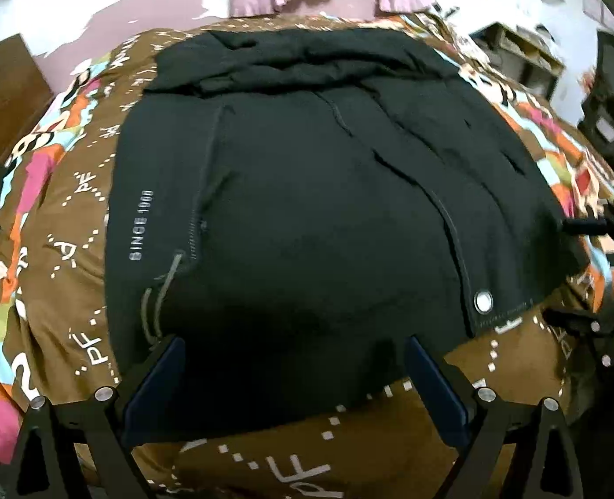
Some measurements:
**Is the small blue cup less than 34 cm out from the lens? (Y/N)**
Not visible

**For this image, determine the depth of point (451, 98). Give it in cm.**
30.2

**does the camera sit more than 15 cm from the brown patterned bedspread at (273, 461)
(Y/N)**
N

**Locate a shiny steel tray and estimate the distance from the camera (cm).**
No shiny steel tray in view

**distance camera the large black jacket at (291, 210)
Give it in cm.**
17.1

